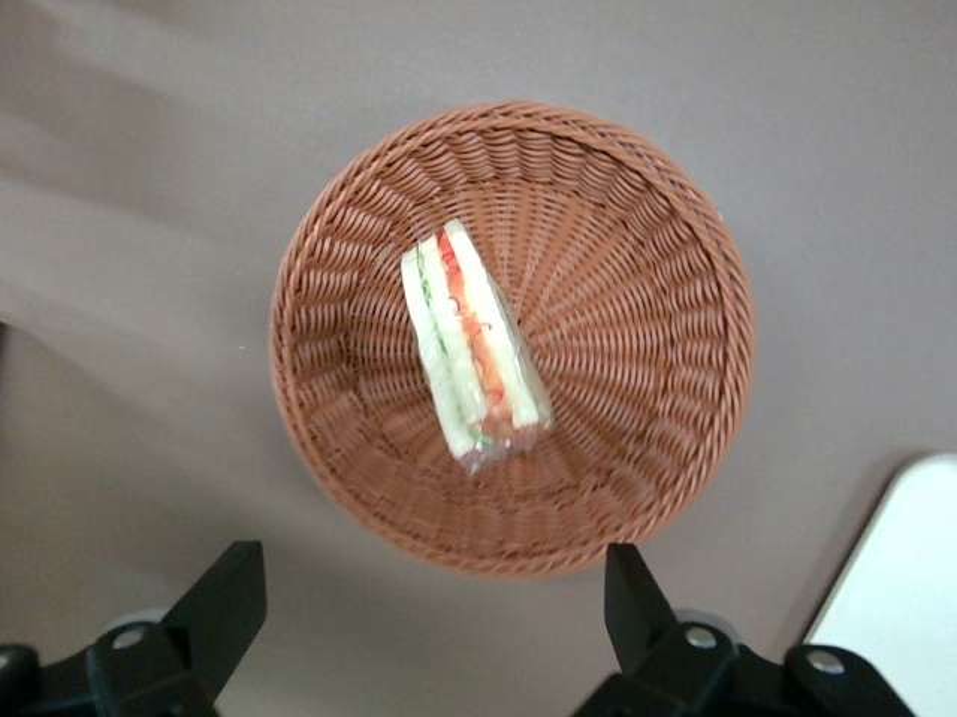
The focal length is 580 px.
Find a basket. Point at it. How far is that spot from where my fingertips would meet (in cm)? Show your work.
Where the fingertips would meet: pixel (439, 551), depth ≈ 16.3 cm
Basket: pixel (613, 260), depth ≈ 37.6 cm
Ahead = object depth - fingertip depth = 37.6 - 16.3 = 21.3 cm
Right of the fingertips ≈ 9.7 cm
Down from the fingertips ≈ -12.1 cm
Straight-line distance = sqrt(ahead^2 + right^2 + down^2) = sqrt(21.3^2 + 9.7^2 + (-12.1)^2) = 26.3 cm
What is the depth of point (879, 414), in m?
0.404
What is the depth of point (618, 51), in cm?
36.9
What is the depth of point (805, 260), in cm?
38.7
